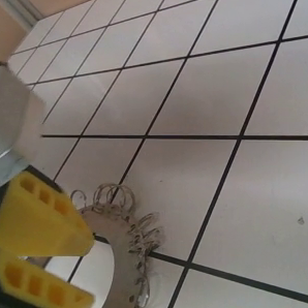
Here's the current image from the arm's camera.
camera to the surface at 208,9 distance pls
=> Looks like 44.3 centimeters.
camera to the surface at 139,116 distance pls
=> Looks like 39.8 centimeters.
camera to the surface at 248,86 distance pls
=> Looks like 33.0 centimeters.
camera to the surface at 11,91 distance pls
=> Looks like 14.7 centimeters.
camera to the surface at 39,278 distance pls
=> Looks like 18.3 centimeters.
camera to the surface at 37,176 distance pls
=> Looks like 22.5 centimeters.
